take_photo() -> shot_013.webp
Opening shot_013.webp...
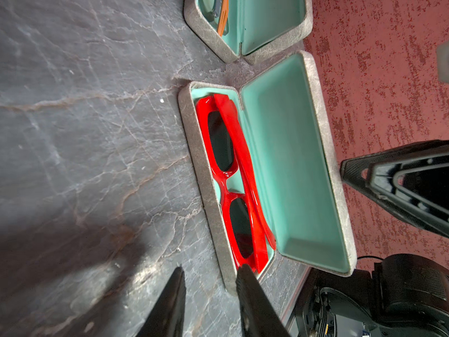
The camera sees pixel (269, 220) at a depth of 7.5in.
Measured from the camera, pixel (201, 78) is 6.8in away.
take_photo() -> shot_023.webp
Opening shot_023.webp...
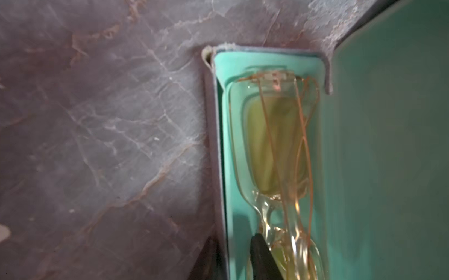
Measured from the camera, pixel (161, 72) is 3.8in away.
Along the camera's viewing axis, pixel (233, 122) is 3.9in out.
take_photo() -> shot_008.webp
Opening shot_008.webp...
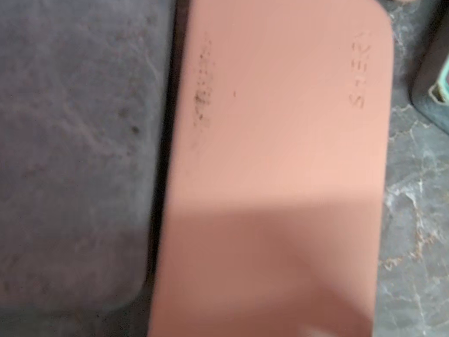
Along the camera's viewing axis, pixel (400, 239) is 4.9in out.
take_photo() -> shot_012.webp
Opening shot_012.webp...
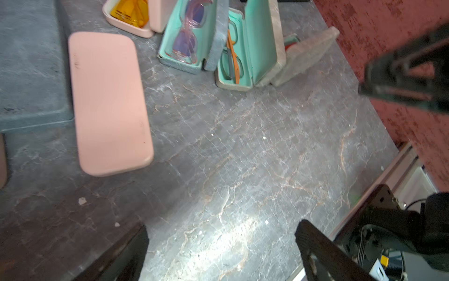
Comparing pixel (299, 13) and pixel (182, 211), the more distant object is pixel (299, 13).
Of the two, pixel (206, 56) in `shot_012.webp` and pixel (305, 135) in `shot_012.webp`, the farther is pixel (305, 135) in `shot_012.webp`.
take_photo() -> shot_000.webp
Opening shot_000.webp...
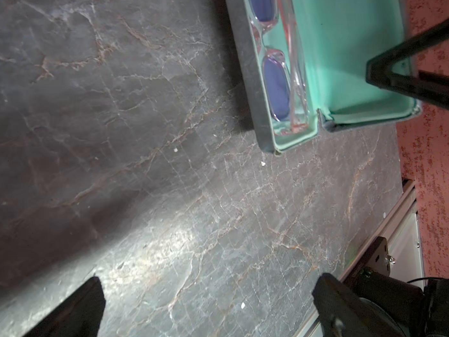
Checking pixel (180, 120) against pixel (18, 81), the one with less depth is pixel (18, 81).
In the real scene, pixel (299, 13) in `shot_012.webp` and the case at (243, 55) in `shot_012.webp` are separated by 10.9in, point to point.
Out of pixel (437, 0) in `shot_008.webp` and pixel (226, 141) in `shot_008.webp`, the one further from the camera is pixel (437, 0) in `shot_008.webp`.
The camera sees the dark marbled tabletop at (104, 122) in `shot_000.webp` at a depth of 5.1in.
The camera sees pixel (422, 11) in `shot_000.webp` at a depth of 16.7in.
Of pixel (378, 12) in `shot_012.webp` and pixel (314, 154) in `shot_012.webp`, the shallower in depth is pixel (314, 154) in `shot_012.webp`.
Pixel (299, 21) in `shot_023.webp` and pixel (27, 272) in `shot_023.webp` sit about 7.1in from each other.
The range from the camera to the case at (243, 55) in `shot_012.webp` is 11.8in.
